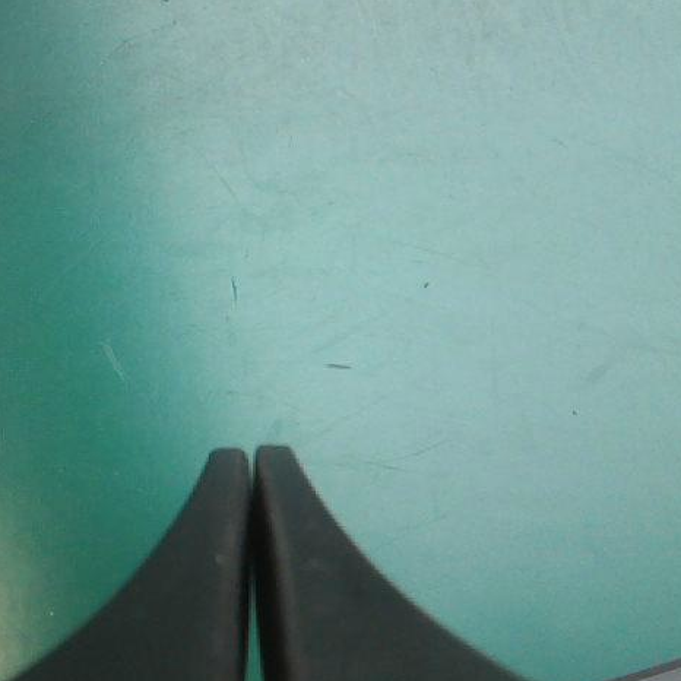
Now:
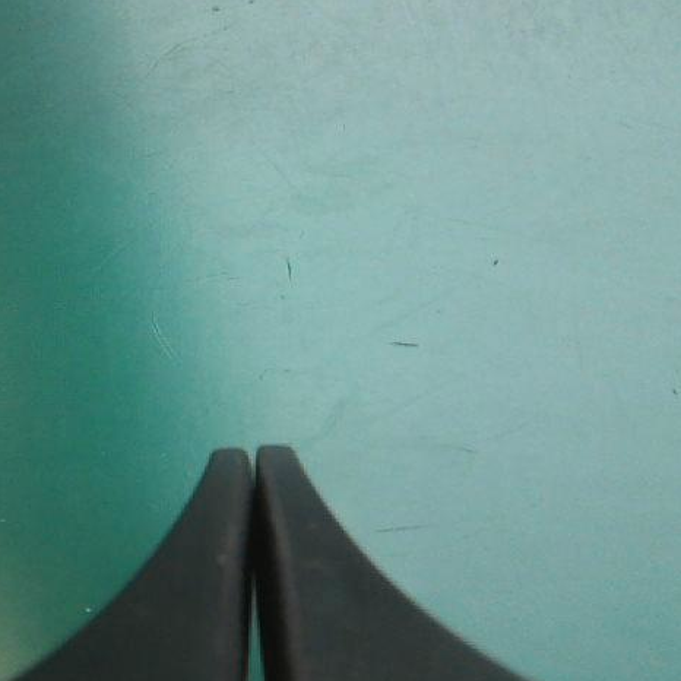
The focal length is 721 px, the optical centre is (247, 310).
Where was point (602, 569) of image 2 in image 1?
[495, 572]
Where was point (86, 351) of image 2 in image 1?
[43, 371]
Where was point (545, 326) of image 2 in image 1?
[466, 349]
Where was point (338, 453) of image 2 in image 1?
hidden
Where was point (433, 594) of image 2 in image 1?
hidden
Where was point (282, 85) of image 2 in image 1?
[232, 90]
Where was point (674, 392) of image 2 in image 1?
[573, 413]
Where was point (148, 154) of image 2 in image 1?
[98, 165]
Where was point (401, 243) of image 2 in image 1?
[340, 264]
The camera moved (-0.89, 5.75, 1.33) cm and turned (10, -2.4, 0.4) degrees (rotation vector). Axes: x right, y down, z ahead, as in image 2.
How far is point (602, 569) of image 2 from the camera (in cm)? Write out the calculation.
Match in image 1: (495, 572)
Lens distortion: small
With the camera's turn undone = (495, 572) rotated by (-10, 2.4, -0.4) degrees = (555, 730)
Shift in y = 730 - 569 = 161 px
Pixels from centre = 730 - 310 = 420 px
Depth = (focal length * move down - pixels from centre * move ahead) / shift = (721 * 5.75 - 420 * 1.33) / 161 = (4145.75 - 558.6) / 161 = 3587.15 / 161 = 22.3 cm
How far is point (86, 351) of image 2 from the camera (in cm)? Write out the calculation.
Match in image 1: (43, 371)
Lens distortion: small
With the camera's turn undone = (43, 371) rotated by (-10, 2.4, -0.4) degrees = (70, 501)
Shift in y = 501 - 351 = 150 px
Pixels from centre = 501 - 310 = 191 px
Depth = (focal length * move down - pixels from centre * move ahead) / shift = (721 * 5.75 - 191 * 1.33) / 150 = (4145.75 - 254.03) / 150 = 3891.72 / 150 = 25.9 cm
